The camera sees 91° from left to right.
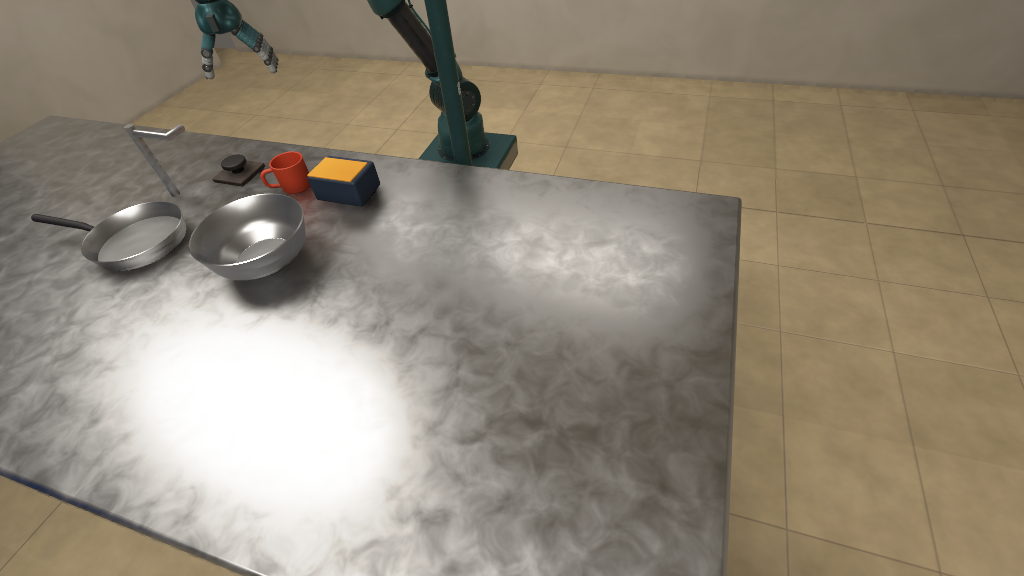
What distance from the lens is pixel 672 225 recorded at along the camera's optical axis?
1206mm

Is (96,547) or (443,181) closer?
(443,181)

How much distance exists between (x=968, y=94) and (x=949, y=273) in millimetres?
1793

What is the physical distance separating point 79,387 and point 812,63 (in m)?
4.038

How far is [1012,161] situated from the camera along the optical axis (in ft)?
8.816

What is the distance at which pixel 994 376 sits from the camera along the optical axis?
1.844 m

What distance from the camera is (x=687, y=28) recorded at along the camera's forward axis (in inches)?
133.84

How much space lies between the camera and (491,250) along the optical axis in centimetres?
119.7

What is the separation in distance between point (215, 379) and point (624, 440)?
2.625 feet

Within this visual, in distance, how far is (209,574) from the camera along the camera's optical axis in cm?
159.6

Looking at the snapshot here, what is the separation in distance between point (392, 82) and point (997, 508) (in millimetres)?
4160

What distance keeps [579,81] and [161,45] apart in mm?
3318

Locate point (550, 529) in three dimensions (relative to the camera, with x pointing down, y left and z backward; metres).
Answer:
(0.365, -0.058, -0.758)

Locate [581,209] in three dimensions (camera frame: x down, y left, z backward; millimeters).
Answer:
(-200, -177, -1275)

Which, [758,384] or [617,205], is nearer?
[617,205]

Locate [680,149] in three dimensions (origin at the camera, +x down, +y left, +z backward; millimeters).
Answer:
(-833, -1014, -3018)

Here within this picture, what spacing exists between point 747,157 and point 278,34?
4.063 m

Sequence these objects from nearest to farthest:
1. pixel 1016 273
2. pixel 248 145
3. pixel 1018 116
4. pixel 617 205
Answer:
pixel 617 205 < pixel 248 145 < pixel 1016 273 < pixel 1018 116

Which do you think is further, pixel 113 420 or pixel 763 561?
pixel 763 561

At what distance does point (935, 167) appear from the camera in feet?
8.875

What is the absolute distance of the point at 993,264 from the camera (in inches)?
86.98

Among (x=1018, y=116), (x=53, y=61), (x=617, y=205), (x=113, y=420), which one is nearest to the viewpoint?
(x=113, y=420)

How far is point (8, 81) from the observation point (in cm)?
313.3
